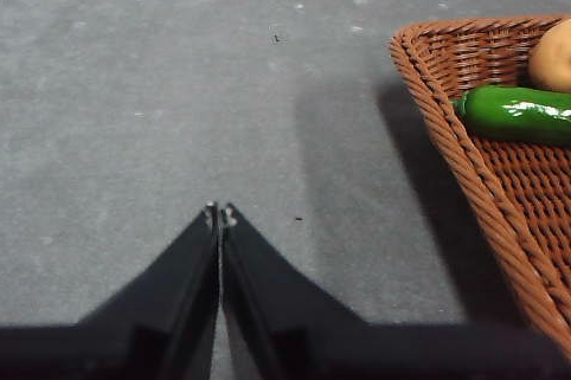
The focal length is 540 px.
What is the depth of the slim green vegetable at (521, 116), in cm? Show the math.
Real size ≈ 3.2 cm
Opposite edges: (519, 140), (525, 87)
Size in the image = sqrt((525 - 519)^2 + (140 - 87)^2) = 53 px
Distance = focal length * real size / size in the image = 540 * 3.2 / 53 = 32.6 cm
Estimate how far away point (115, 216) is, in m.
0.315
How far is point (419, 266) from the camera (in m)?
0.267
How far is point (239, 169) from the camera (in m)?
0.343
